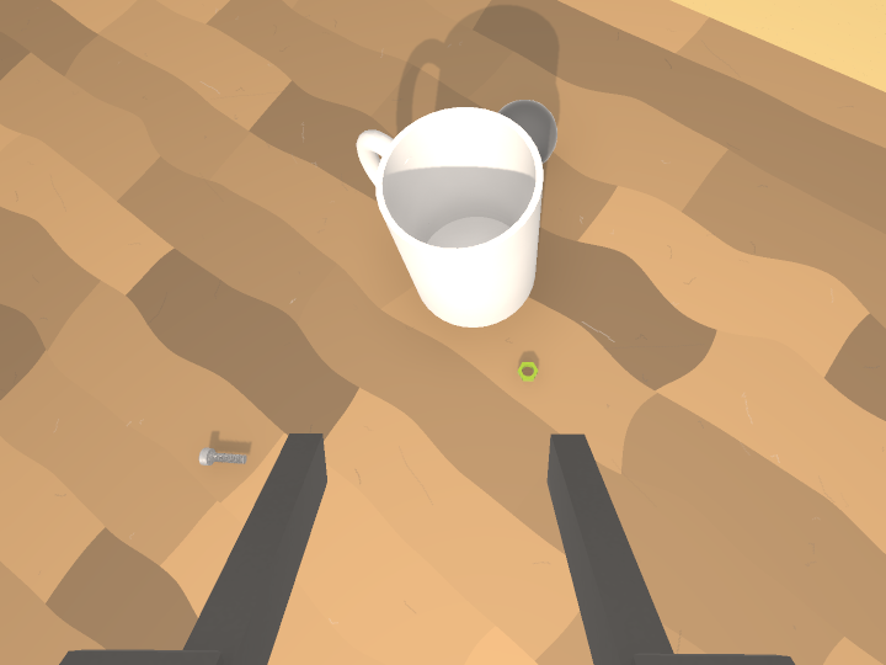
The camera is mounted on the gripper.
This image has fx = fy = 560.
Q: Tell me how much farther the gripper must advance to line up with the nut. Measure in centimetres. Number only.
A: 19.1
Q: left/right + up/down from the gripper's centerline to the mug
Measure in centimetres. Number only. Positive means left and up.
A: (-0.7, 0.6)
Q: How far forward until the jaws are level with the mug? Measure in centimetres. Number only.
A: 23.9
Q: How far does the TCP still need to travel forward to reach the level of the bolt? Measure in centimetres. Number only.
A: 17.4
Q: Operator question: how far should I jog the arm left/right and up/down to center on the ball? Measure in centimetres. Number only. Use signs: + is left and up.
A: (-4.9, 5.0)
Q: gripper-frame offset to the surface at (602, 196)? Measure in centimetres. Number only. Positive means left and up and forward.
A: (-9.3, 0.9, 25.5)
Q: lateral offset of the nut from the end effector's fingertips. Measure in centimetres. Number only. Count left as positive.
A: -4.5
